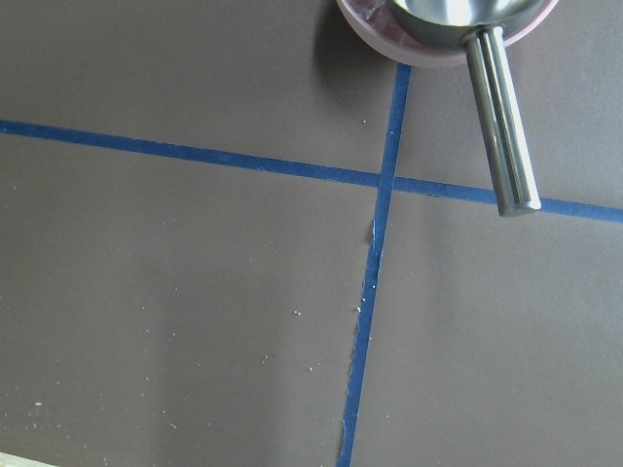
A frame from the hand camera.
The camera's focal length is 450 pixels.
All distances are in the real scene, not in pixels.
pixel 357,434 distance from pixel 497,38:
273 mm
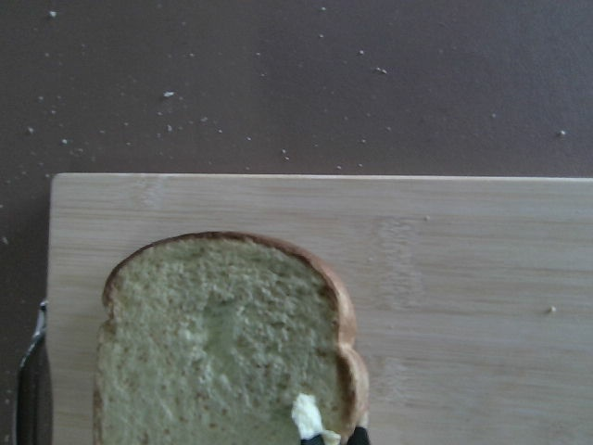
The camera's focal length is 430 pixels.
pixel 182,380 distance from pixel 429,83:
162 mm
